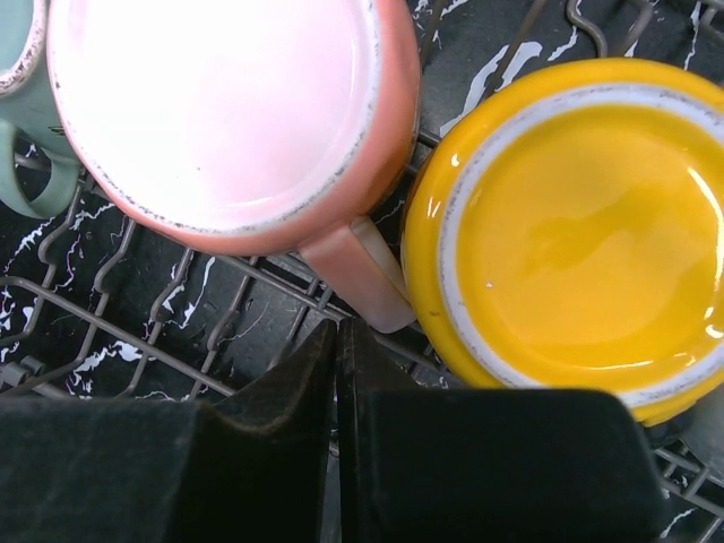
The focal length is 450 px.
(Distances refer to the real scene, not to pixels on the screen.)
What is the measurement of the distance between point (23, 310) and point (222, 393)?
11.7cm

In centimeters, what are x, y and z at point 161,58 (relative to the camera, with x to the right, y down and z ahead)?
(-4.1, -4.4, 8.9)

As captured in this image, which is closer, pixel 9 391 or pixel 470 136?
pixel 470 136

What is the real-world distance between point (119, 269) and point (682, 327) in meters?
0.221

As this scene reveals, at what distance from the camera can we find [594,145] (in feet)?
0.300

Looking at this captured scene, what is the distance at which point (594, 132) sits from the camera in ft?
0.298

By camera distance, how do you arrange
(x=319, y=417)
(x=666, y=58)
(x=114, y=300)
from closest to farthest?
(x=319, y=417), (x=666, y=58), (x=114, y=300)

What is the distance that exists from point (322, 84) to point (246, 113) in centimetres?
1.6

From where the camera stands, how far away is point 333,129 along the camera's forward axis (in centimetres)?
8.7

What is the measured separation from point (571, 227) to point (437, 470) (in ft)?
0.252

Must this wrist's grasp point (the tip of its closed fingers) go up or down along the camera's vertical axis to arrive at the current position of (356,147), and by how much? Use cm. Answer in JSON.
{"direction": "up", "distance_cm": 4.2}

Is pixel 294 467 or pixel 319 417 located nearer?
pixel 294 467

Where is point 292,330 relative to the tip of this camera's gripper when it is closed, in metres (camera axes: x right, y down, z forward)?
(-0.024, 0.008, 0.054)

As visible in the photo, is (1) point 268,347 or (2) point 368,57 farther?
(1) point 268,347

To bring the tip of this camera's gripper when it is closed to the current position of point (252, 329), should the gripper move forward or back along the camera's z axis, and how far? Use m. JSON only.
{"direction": "forward", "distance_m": 0.058}

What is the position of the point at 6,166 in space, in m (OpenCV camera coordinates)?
(-0.118, -0.036, 0.145)

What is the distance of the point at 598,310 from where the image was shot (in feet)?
0.315

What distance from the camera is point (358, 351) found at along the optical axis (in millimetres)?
108

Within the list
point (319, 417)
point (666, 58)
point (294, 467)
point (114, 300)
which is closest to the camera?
point (294, 467)

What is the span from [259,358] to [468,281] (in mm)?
138

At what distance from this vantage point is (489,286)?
0.099 m

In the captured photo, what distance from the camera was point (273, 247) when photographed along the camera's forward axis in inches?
4.00

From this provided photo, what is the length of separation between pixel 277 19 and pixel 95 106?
44 mm

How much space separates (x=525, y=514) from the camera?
29 millimetres

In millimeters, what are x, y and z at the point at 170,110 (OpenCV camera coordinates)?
(-40, -34, 91)

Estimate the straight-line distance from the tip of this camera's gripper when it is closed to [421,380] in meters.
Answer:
0.070

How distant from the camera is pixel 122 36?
0.090m
